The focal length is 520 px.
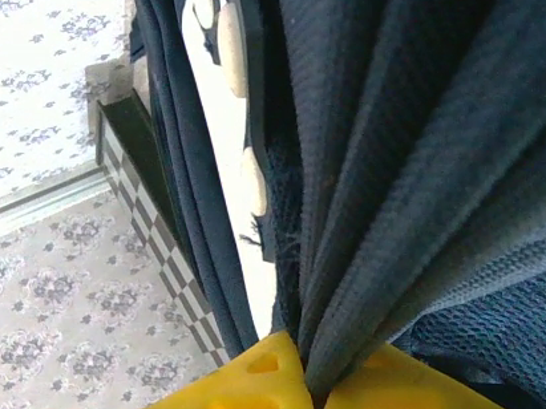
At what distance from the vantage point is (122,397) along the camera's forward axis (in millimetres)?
699

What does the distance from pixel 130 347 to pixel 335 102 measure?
2.359 feet

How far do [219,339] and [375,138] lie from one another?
55.3 cm

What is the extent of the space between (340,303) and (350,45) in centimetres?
3.2

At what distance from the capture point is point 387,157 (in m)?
0.059

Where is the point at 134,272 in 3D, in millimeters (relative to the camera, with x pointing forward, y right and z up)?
(762, -195, -96)

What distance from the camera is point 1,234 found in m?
0.736

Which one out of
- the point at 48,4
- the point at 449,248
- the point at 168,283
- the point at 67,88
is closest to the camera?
the point at 449,248

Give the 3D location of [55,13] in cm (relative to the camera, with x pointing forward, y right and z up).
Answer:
(48.5, -20.2, 17.7)

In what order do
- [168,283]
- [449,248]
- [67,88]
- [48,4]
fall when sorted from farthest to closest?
[168,283] > [67,88] > [48,4] > [449,248]

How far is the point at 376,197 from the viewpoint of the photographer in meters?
0.062

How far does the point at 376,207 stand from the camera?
62 mm

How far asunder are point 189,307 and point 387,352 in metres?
0.577

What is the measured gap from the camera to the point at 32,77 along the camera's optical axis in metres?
0.548

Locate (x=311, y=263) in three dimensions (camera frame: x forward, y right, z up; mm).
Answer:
(72, 5, -8)

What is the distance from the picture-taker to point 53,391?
26.98 inches

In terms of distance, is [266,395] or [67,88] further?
[67,88]

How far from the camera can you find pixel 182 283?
0.612 meters

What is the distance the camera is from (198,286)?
56.3 cm

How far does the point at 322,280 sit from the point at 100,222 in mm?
754

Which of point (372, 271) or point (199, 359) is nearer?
point (372, 271)

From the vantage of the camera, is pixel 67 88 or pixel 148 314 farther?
pixel 148 314

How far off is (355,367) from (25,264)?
74.9 centimetres
